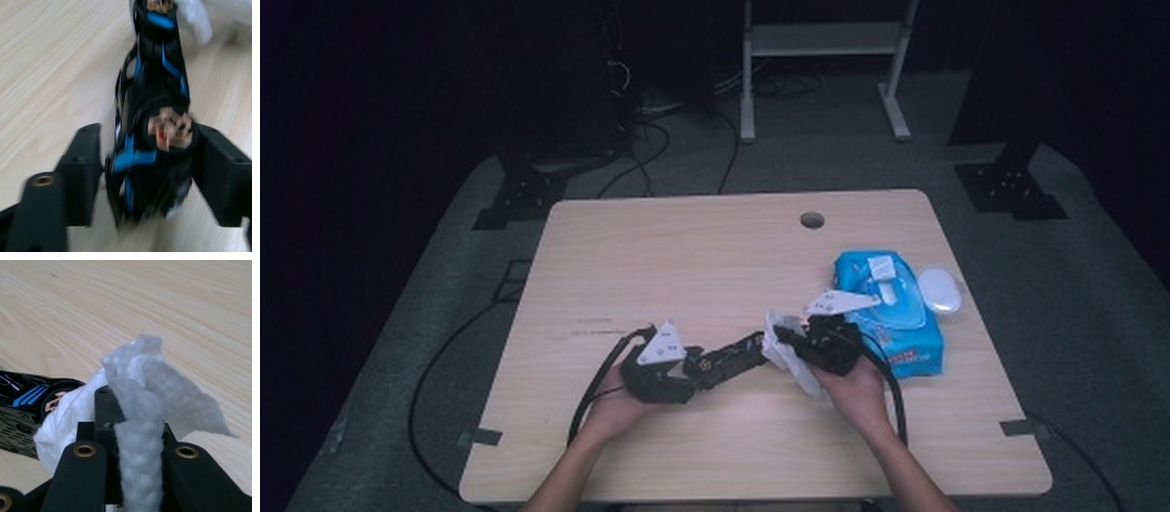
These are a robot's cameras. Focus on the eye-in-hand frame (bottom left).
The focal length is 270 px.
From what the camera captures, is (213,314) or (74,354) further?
(213,314)

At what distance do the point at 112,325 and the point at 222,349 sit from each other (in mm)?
97

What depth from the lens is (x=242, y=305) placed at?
10.59 inches

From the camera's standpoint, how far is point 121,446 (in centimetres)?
7.5

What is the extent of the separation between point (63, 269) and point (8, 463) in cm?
24.7

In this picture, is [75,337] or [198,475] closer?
[198,475]

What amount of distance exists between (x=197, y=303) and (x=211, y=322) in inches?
1.19

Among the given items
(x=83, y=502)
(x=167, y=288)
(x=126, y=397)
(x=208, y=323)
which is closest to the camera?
(x=83, y=502)

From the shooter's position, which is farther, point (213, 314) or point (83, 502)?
point (213, 314)

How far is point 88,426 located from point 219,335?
0.189 meters

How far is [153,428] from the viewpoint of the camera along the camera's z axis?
0.253ft

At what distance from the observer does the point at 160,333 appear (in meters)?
0.246

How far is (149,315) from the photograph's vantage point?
263 mm

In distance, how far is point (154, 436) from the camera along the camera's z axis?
0.249ft

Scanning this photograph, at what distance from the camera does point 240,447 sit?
179mm

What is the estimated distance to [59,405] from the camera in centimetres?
11.1

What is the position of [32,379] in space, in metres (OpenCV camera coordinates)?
(-0.043, -0.003, 0.121)

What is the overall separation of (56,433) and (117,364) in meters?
0.040

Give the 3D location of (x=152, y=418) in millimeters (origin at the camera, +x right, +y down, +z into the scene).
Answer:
(7, 9, 81)

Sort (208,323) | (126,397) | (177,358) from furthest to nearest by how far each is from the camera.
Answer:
1. (208,323)
2. (177,358)
3. (126,397)

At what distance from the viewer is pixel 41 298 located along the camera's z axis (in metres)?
0.287

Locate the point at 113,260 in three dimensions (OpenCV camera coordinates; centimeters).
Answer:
(-1.6, -15.3, 33.3)

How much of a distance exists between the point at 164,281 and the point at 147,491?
27.0cm
